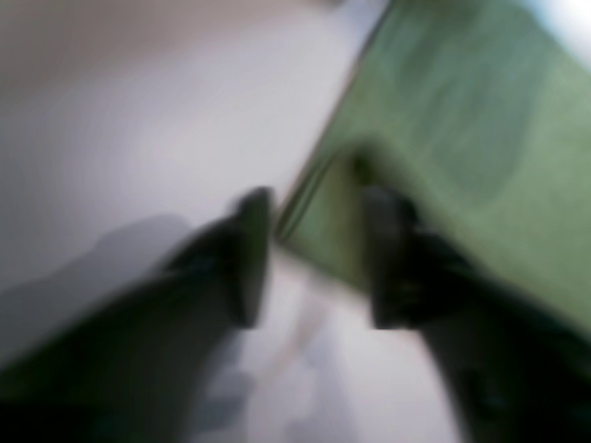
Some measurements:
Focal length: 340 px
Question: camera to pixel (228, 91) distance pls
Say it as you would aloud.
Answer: twenty centimetres

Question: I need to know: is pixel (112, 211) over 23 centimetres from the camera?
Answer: no

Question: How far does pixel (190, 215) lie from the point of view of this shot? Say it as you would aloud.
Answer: seventeen centimetres

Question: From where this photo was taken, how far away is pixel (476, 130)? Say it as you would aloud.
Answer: twenty-five centimetres

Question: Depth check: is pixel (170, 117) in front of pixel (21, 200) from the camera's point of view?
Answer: no

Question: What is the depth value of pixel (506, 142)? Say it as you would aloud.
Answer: twenty-six centimetres

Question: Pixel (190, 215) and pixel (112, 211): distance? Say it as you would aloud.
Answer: three centimetres

